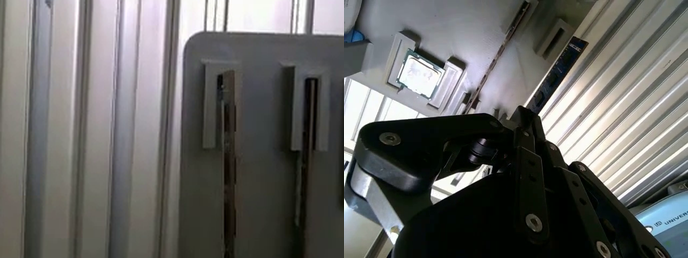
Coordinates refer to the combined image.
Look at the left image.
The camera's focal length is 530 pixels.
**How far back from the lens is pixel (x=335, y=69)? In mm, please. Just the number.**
230

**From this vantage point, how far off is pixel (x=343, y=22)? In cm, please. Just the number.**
23.5

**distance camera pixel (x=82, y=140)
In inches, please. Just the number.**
9.6

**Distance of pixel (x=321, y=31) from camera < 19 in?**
yes

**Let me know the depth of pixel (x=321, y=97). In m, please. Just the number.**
0.211

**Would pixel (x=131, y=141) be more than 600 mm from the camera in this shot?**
no

